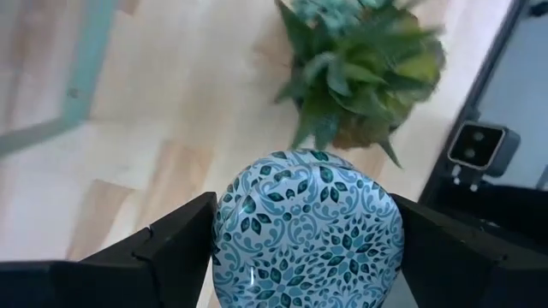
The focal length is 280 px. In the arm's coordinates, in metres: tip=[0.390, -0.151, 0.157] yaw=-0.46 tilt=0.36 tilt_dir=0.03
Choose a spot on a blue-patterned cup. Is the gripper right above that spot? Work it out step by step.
Blue-patterned cup: at (306, 231)
Going straight down, the gripper lands at: (302, 205)
Gap right in the picture ≈ -0.011 m
Gap up in the picture ≈ 0.005 m (as if seen from straight overhead; perspective puts the point's pixel below the landing spot)
Picture right, in the arm's axes = (cos(yaw), sin(yaw)) = (cos(-0.46), sin(-0.46)) = (0.896, -0.444)
Picture up, in the arm's axes = (-sin(yaw), cos(yaw)) = (0.444, 0.896)
Move = gap right × picture right + gap up × picture up = -0.011 × (0.896, -0.444) + 0.005 × (0.444, 0.896) = (-0.008, 0.009) m
Target = tip + move = (0.390, -0.151) + (-0.008, 0.009) = (0.382, -0.142) m
Length of the move = √((-0.008)² + 0.009²) = 0.012 m
Lined up (within 0.02 m)? 0.012 < 0.02, so yes
